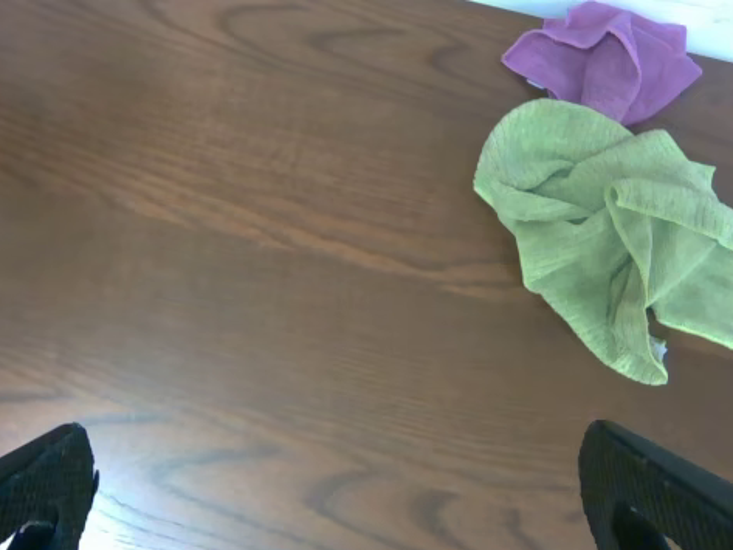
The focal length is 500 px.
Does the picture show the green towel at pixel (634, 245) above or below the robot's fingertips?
above

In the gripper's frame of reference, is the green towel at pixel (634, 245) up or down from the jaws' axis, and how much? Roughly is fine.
down 3 in

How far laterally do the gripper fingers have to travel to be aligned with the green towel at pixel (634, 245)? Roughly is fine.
right 10 in

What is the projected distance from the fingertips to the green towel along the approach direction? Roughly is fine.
13 in

